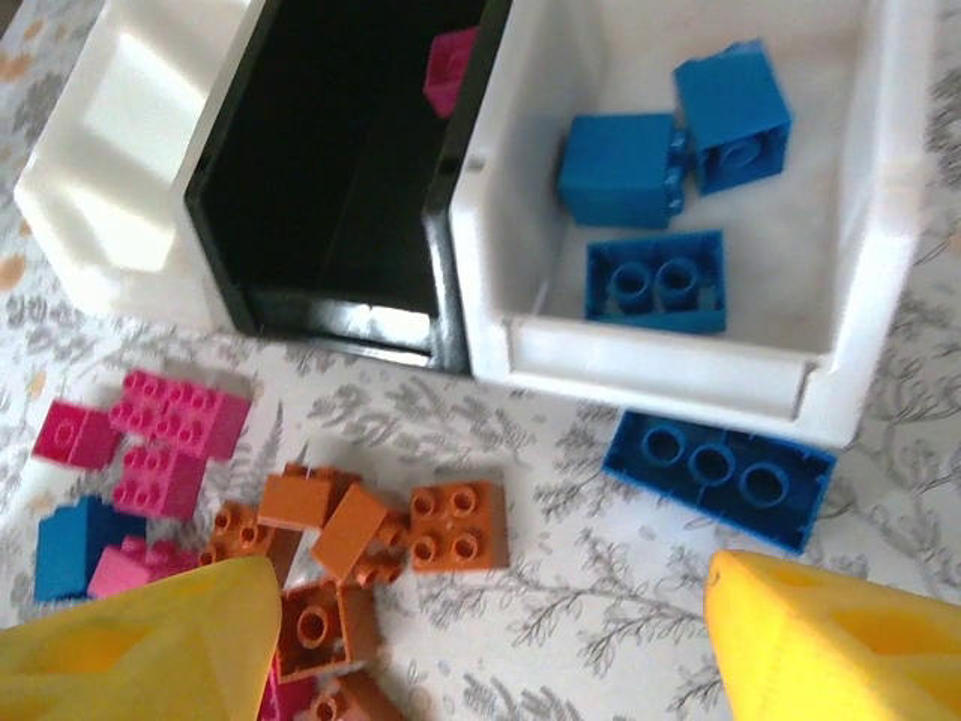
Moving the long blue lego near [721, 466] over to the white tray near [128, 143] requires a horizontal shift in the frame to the left.
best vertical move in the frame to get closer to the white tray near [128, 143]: up
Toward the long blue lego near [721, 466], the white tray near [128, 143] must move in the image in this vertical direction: down.
